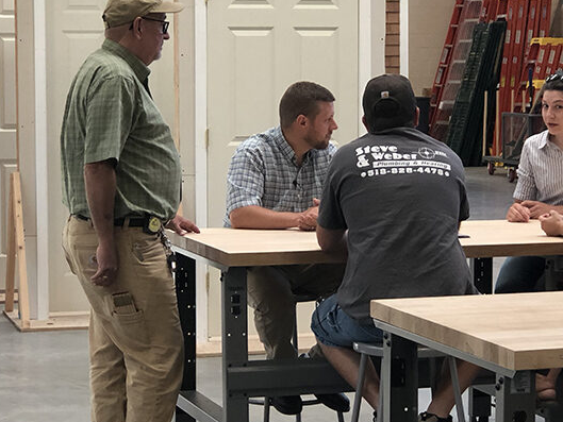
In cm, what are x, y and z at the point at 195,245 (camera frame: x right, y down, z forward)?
(-30, 12, 435)

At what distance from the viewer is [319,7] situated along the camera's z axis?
21.6 ft

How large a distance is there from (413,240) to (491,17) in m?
14.6

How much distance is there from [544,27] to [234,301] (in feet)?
46.2

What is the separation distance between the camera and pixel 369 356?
13.6ft

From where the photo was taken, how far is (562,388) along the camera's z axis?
14.1 ft

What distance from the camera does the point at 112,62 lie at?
3.90 metres

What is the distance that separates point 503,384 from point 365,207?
1272 millimetres

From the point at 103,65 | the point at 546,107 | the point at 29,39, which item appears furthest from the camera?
the point at 29,39

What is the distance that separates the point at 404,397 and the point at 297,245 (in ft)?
3.35

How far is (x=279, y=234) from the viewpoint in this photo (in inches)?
179

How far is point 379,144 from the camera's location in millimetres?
3944

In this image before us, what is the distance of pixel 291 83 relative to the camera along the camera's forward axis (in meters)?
6.60

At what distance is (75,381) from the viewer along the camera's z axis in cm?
609

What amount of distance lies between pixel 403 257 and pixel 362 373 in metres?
0.44

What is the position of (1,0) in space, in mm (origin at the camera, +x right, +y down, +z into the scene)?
(-1816, -1368, 8104)

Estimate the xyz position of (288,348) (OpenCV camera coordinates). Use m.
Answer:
(0.03, 0.53, 4.83)

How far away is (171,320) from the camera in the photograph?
161 inches

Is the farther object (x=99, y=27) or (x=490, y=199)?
(x=490, y=199)

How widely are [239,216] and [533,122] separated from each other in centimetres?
1085

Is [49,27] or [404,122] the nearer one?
[404,122]

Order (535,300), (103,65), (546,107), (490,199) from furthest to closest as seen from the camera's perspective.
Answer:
(490,199) > (546,107) > (103,65) > (535,300)
